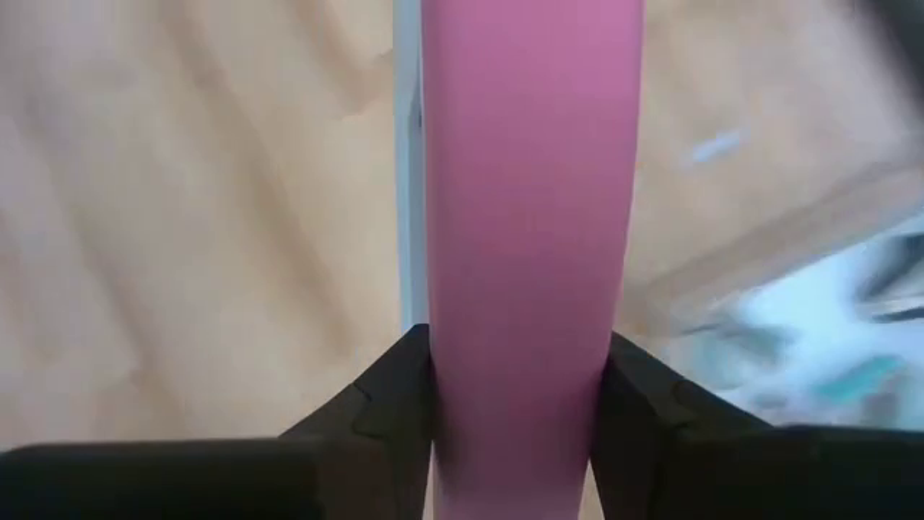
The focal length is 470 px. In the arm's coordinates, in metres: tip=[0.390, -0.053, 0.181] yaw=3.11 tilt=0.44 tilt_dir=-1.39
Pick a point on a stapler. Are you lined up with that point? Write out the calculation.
Stapler: at (527, 217)
Going straight down, the gripper lands at: (503, 343)
Error right in the image ≈ 0.003 m
Error up in the image ≈ 0.024 m
Image right, in the arm's axes = (cos(yaw), sin(yaw)) = (cos(3.11), sin(3.11)) = (-1.000, 0.032)
Image up, in the arm's axes = (-sin(yaw), cos(yaw)) = (-0.032, -1.000)
Move = error right × image right + error up × image up = 0.003 × (-1.000, 0.032) + 0.024 × (-0.032, -1.000) = (-0.004, -0.024) m
Goal = tip + move = (0.390, -0.053) + (-0.004, -0.024) = (0.386, -0.077) m
Distance to move = √((-0.004)² + (-0.024)²) = 0.024 m
Lined up (within 0.02 m)? 0.024 ≥ 0.02, so no
